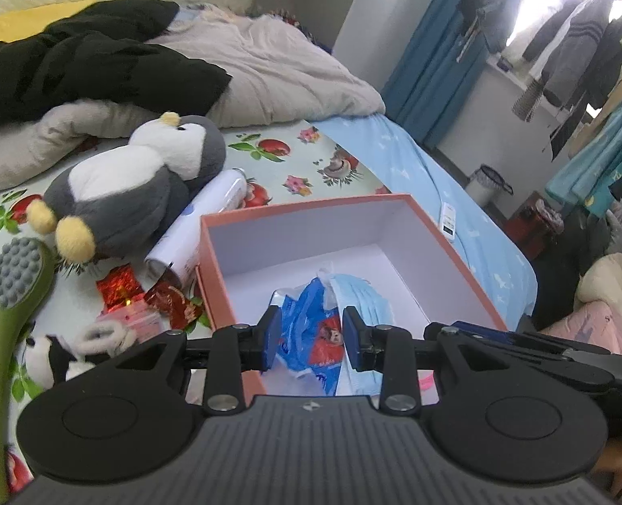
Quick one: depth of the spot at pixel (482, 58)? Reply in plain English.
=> The spot at pixel (482, 58) sits about 1532 millimeters away.
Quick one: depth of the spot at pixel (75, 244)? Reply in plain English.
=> The spot at pixel (75, 244) sits about 242 millimeters away.
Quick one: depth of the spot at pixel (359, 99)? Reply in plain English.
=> The spot at pixel (359, 99) sits about 833 millimeters away.
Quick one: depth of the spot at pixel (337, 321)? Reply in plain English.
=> The spot at pixel (337, 321) sits about 386 millimeters away.
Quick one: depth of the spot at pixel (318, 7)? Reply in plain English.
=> The spot at pixel (318, 7) sits about 1508 millimeters away.
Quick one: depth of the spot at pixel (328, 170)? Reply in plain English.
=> The spot at pixel (328, 170) sits about 613 millimeters away.
